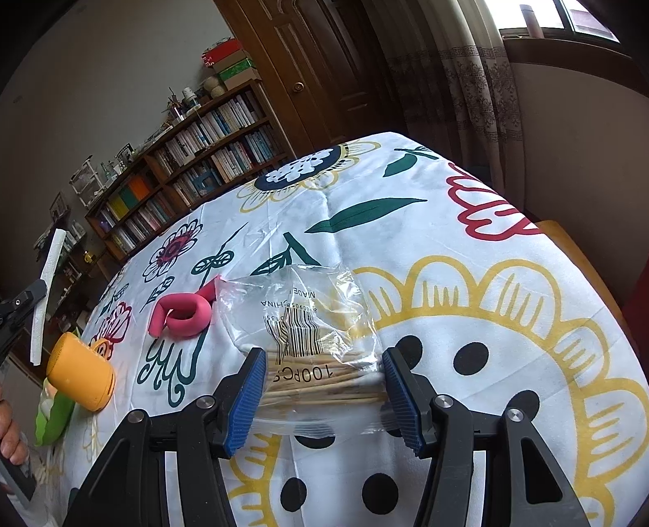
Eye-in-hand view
the spot at (147, 161) to the spot at (367, 225) depth separation (cm): 101.0
the spot at (160, 394) depth from viewpoint (cm): 15.8
the spot at (214, 314) depth value (cm): 20.4
farther one between the spot at (382, 228) and the spot at (206, 157): spot at (206, 157)
viewer distance to the spot at (291, 403) (cm): 10.2
straight-line distance the spot at (147, 161) to the spot at (291, 403) (cm): 173.0
